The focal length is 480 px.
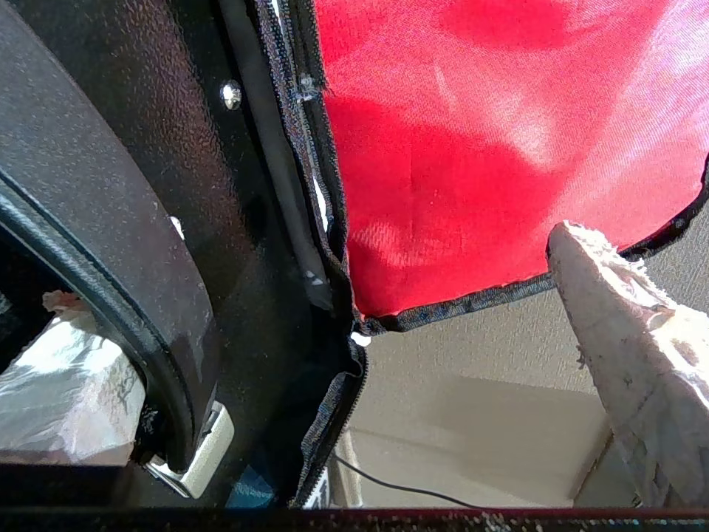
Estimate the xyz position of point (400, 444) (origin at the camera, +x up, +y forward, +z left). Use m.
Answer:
(-0.213, 0.572, -0.054)

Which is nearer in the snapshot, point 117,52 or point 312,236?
point 117,52

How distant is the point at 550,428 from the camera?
0.446 meters

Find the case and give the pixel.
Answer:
(150,185)

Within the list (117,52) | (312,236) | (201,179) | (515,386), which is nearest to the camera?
(117,52)

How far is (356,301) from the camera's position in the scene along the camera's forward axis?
24.7 centimetres

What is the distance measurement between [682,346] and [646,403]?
0.012 meters

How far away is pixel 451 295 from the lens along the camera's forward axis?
252mm

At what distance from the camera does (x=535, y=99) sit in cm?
19.6

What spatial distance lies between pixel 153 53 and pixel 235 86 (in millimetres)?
34

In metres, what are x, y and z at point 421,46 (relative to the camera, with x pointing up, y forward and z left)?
(0.081, 0.178, -0.024)

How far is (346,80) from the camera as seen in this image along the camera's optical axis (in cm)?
17.8

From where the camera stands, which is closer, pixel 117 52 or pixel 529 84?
pixel 117 52

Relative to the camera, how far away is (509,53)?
0.606 ft

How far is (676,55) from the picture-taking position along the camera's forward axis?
0.194 metres

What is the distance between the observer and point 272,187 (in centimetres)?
18.4

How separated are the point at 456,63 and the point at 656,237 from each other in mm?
155

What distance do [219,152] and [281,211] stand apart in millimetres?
43
